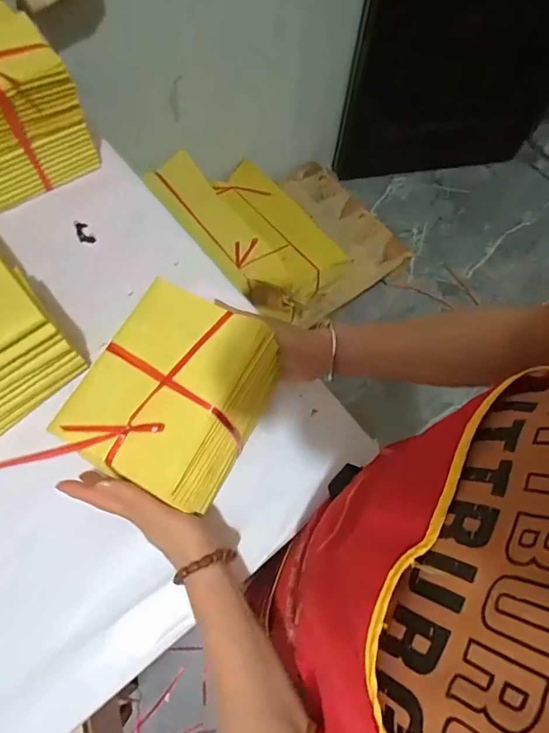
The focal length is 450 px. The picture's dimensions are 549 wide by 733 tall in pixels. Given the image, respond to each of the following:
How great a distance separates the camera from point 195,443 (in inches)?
13.58

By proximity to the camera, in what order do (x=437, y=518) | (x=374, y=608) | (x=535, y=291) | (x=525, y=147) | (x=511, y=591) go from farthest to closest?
(x=525, y=147), (x=535, y=291), (x=437, y=518), (x=374, y=608), (x=511, y=591)

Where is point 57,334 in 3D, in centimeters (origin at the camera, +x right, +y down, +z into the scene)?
(-21.3, -3.1, 44.0)

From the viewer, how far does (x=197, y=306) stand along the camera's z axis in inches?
15.75

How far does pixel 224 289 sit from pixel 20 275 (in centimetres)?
22.6

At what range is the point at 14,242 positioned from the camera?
582 millimetres

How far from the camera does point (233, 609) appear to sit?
0.330 metres

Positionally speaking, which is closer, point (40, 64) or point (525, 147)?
point (40, 64)

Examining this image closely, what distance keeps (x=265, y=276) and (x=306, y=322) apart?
1.477ft

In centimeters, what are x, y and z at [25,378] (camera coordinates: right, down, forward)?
(-25.2, 1.2, 45.6)

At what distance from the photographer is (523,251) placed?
1.818 m

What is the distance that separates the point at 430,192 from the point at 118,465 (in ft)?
6.444

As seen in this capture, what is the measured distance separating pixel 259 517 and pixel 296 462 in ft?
0.226

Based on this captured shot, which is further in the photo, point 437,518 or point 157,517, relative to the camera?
point 157,517

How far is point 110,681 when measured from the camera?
393 millimetres

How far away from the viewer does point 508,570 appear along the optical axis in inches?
6.98

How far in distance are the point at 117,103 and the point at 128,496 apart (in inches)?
75.34

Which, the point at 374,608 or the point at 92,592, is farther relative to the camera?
the point at 92,592

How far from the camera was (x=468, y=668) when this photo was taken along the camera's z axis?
6.50 inches

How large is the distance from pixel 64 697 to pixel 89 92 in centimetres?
202.9

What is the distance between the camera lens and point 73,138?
580mm

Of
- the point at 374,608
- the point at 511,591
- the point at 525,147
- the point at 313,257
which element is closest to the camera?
the point at 511,591

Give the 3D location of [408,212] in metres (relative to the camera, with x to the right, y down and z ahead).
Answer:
(0.587, -0.674, 1.966)
